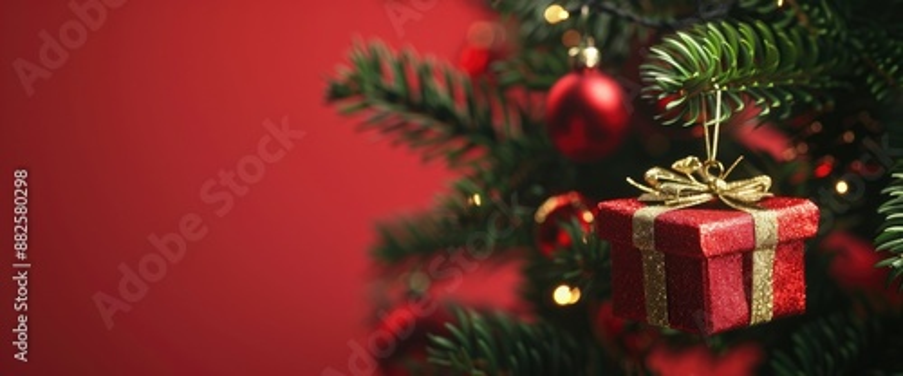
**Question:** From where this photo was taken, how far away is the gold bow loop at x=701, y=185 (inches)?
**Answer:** The camera is 23.2 inches from the gold bow loop at x=701, y=185.

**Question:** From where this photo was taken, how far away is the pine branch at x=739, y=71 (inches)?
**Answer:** The camera is 23.0 inches from the pine branch at x=739, y=71.

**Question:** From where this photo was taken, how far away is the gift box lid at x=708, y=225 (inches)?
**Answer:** The camera is 22.0 inches from the gift box lid at x=708, y=225.

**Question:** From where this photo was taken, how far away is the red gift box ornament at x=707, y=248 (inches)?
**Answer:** The camera is 22.0 inches from the red gift box ornament at x=707, y=248.

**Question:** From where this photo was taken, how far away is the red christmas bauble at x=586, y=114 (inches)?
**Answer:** The camera is 26.9 inches from the red christmas bauble at x=586, y=114.

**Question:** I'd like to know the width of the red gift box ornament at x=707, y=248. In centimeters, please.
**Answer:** About 6.9 centimeters.

